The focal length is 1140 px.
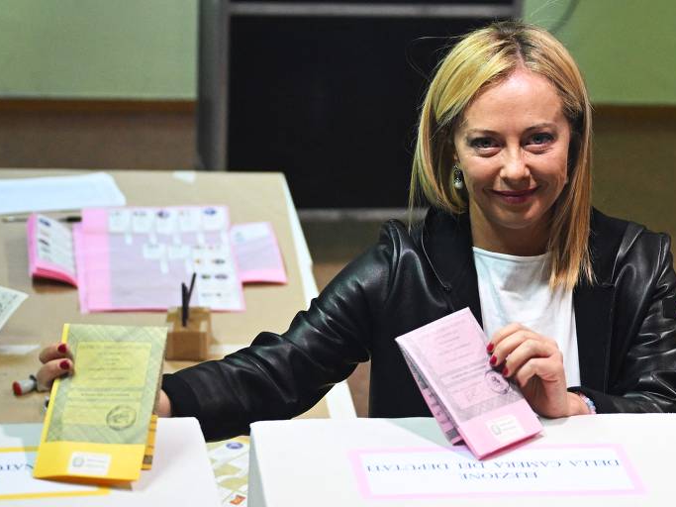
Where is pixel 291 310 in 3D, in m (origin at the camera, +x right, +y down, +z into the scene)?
(-0.09, 0.11, 2.22)

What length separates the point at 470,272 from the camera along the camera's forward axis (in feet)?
5.23

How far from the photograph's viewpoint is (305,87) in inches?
173

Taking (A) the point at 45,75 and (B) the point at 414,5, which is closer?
(B) the point at 414,5

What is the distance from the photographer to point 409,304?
1589 millimetres

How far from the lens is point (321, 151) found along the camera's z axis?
4476 millimetres

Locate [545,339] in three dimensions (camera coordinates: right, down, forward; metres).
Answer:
(0.21, 0.09, 1.18)

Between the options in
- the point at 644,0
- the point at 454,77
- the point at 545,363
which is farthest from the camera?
the point at 644,0

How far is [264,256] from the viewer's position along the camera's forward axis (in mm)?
2403

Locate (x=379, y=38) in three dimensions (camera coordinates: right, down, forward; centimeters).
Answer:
(16, -83, 439)

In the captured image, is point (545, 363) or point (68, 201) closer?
point (545, 363)

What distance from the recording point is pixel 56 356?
109 cm

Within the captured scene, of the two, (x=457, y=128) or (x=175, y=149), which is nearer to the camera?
(x=457, y=128)

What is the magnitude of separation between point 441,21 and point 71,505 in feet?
12.4

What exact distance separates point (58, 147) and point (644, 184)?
11.9 ft

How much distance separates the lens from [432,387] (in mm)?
1053

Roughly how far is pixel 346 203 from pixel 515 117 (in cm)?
313

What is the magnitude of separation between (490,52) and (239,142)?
9.88 feet

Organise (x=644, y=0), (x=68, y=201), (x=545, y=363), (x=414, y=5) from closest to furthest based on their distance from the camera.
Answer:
(x=545, y=363) → (x=644, y=0) → (x=68, y=201) → (x=414, y=5)

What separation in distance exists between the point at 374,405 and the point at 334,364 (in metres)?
0.12

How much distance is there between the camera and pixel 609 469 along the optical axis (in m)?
1.00

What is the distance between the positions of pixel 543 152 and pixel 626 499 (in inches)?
23.1

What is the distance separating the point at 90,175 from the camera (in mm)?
2771
